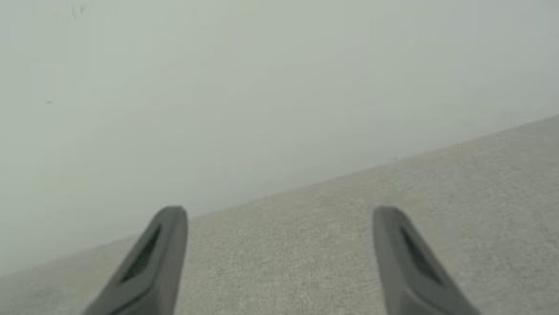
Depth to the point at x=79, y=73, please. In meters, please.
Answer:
It's about 0.631 meters away.
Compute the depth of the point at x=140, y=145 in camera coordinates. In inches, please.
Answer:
26.2 inches, roughly.
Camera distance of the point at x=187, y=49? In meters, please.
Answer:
0.605 meters.
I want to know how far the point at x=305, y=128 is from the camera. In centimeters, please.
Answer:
About 63.3 centimeters.
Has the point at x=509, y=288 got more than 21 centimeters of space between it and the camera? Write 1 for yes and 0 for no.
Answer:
1
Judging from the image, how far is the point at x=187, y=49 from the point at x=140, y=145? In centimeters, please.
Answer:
About 15.6 centimeters apart.
